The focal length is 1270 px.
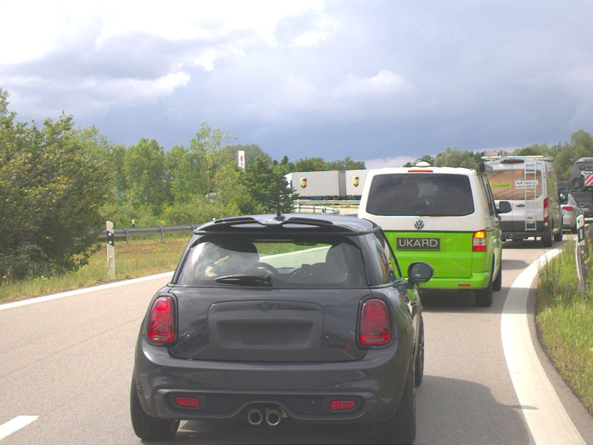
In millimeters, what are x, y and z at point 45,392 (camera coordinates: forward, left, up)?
(10001, 1969, -1322)

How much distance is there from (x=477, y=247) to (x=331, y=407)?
32.0 feet

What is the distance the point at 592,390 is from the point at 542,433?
2.09 metres

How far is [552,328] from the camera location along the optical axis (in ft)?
48.7

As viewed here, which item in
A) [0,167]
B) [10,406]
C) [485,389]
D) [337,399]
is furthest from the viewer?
[0,167]

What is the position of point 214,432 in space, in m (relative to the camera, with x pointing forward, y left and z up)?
(8.01, 0.52, -1.31)

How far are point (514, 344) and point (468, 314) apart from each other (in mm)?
3363

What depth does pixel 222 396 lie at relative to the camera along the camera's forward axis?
7214 mm

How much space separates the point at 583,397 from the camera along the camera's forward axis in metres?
9.89

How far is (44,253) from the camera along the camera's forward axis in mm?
31670

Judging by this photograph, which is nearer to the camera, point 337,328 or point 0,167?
point 337,328

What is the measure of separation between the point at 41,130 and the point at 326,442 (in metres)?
27.2

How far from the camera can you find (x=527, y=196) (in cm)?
3482

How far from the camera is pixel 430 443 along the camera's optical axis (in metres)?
7.89

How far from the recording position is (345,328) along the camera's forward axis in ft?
23.7

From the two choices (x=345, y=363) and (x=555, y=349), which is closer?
(x=345, y=363)

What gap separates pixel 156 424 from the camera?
24.1ft

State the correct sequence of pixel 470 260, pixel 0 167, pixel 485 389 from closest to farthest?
1. pixel 485 389
2. pixel 470 260
3. pixel 0 167

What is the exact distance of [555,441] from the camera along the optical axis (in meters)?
8.08

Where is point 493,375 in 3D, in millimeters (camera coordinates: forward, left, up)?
(11006, -1711, -1320)

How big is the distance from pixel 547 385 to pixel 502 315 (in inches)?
239

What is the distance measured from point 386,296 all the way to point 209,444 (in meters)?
1.44

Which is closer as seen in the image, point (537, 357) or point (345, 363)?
point (345, 363)
